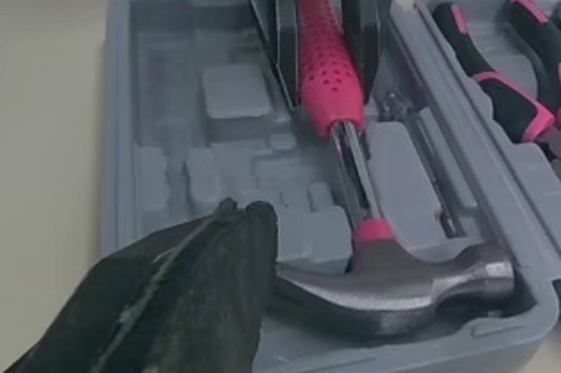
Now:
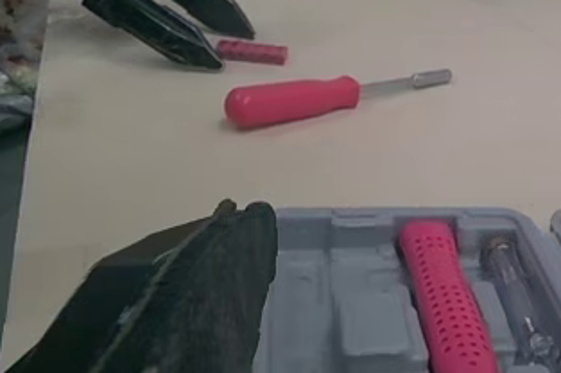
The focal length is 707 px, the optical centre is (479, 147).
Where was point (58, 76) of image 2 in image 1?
out of view
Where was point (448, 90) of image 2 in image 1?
out of view
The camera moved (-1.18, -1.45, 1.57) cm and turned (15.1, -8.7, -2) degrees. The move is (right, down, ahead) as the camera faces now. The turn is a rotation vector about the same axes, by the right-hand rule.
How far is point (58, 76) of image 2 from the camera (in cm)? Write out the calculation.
In image 1: out of view, so can't triangulate
Depth by eye ≈ 42.1 cm
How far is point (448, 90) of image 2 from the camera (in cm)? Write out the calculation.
In image 1: out of view, so can't triangulate
Depth by eye ≈ 49.0 cm
